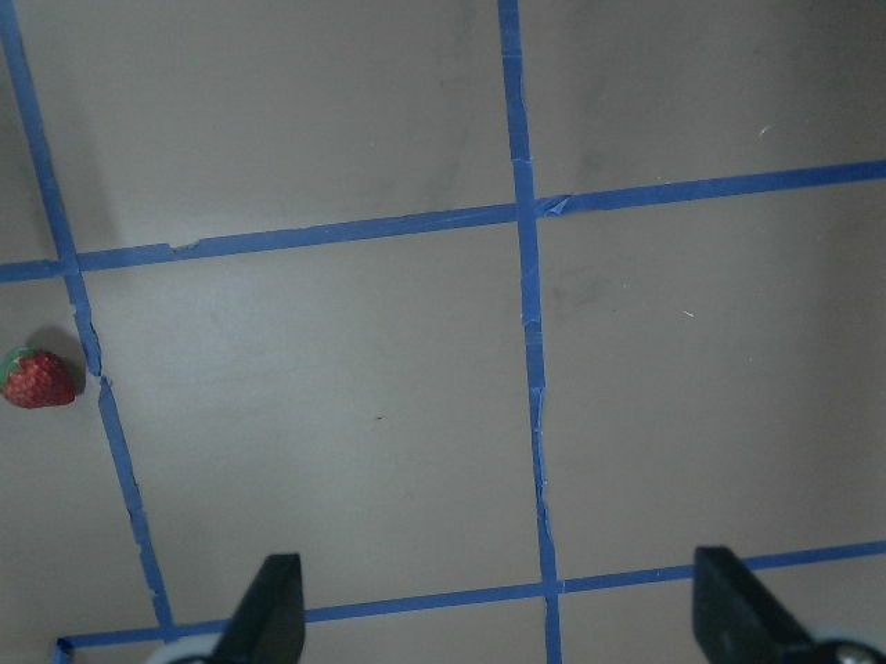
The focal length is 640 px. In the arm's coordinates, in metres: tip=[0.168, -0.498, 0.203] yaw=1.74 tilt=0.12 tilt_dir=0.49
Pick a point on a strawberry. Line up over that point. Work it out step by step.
Strawberry: at (35, 381)
Where the gripper would land: (456, 359)
Offset right in the picture ≈ -0.216 m
Offset up in the picture ≈ 0.001 m
Picture right, in the arm's axes = (cos(yaw), sin(yaw)) = (cos(1.74), sin(1.74)) = (-0.168, 0.986)
Picture up, in the arm's axes = (-sin(yaw), cos(yaw)) = (-0.986, -0.168)
Move = offset right × picture right + offset up × picture up = -0.216 × (-0.168, 0.986) + 0.001 × (-0.986, -0.168) = (0.035, -0.213) m
New position = tip + move = (0.168, -0.498) + (0.035, -0.213) = (0.203, -0.711) m
Distance to move = √(0.035² + (-0.213)²) = 0.216 m
Lined up already (within 0.02 m)? 0.216 ≥ 0.02, so no
